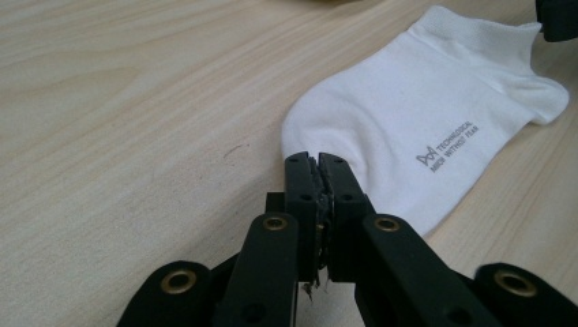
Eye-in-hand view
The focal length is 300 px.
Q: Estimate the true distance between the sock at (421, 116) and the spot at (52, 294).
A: Best guess: 16.4 centimetres.
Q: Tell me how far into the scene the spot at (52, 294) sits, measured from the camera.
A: Looks like 9.0 centimetres.
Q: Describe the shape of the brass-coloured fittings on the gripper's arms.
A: The brass-coloured fittings are round, like small rings.
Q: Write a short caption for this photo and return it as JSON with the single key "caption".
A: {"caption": "A black gripper reaching toward a white sock on a light wood-grain surface"}
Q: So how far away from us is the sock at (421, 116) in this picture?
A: The camera is 14.9 centimetres from the sock at (421, 116).
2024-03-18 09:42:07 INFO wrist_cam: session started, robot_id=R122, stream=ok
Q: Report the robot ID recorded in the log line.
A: The robot ID in the log line is R122.
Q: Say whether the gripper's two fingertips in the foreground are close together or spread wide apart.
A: The gripper's two fingertips are close together.
